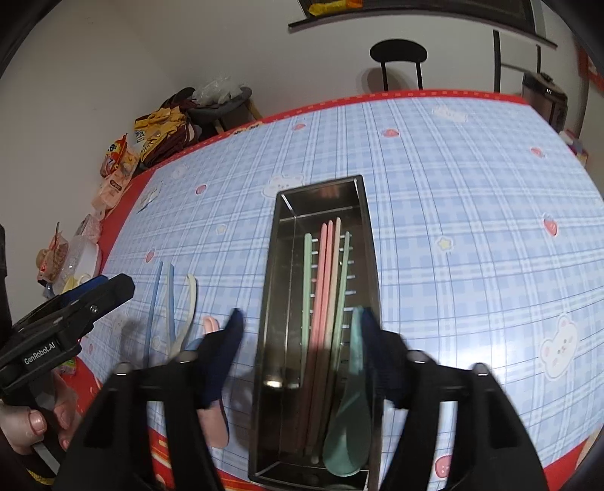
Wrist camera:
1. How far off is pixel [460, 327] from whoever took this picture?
The distance between the lens and pixel [460, 327] is 15.5 centimeters.
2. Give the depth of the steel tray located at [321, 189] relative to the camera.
The steel tray located at [321, 189] sits 24.2 centimeters from the camera.
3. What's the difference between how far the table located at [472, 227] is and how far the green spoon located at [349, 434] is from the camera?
From the viewpoint, the table located at [472, 227] is farther than the green spoon located at [349, 434] by approximately 7.7 centimeters.
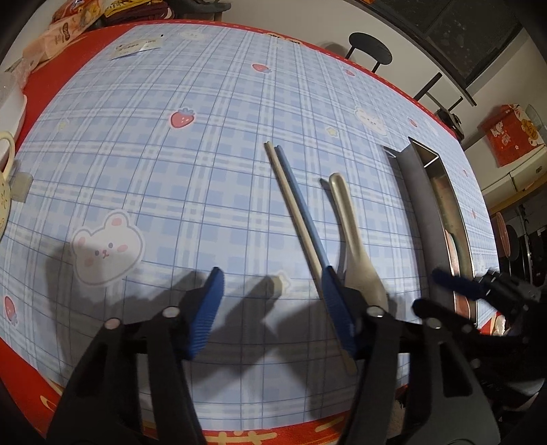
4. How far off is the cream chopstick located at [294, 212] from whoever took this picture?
The distance between the lens and the cream chopstick located at [294, 212] is 17.6 centimeters.
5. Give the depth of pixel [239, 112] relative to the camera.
Pixel [239, 112] sits 20.2 centimeters from the camera.
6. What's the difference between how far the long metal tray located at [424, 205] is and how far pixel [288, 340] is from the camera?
From the viewpoint, the long metal tray located at [424, 205] is farther than pixel [288, 340] by approximately 8.2 centimeters.
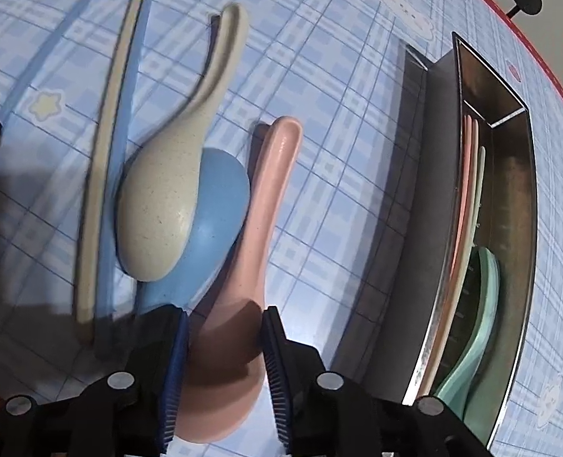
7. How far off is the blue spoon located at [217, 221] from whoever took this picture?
The distance between the lens and the blue spoon located at [217, 221] is 12.8 centimeters.
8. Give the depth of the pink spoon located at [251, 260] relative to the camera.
The pink spoon located at [251, 260] sits 14.0 centimeters from the camera.
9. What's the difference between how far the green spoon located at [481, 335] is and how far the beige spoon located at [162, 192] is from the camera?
From the viewpoint, the green spoon located at [481, 335] is farther than the beige spoon located at [162, 192] by approximately 5.8 centimeters.
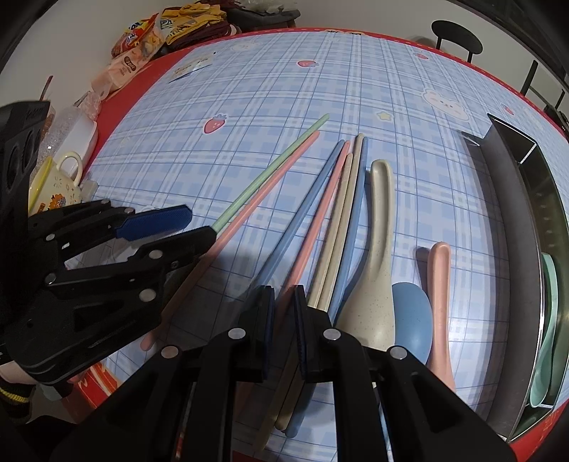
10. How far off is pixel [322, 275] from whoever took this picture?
The distance between the lens and pixel [322, 275] is 12.8 centimeters.
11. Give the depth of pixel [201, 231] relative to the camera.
Pixel [201, 231] sits 13.0 centimeters from the camera.
